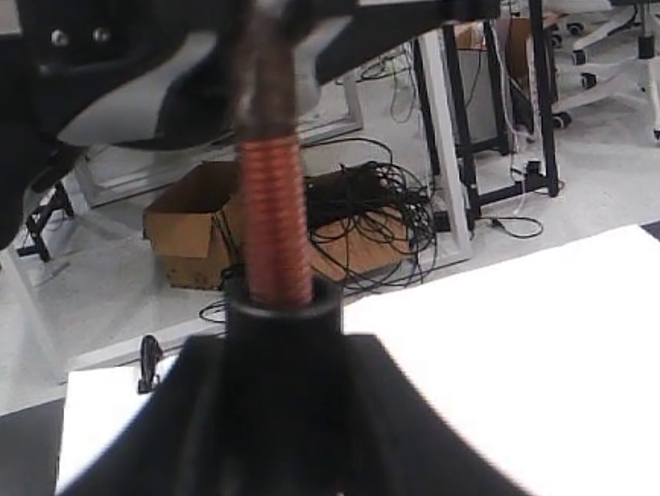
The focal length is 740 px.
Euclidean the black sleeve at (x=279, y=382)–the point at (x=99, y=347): 2.14 m
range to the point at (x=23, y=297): 1.97 m
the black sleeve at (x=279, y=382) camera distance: 0.10 m
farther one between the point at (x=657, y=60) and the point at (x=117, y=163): the point at (x=117, y=163)
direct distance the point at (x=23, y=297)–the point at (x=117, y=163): 1.34 m
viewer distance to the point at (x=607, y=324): 0.68 m
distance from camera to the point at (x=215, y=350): 0.11 m
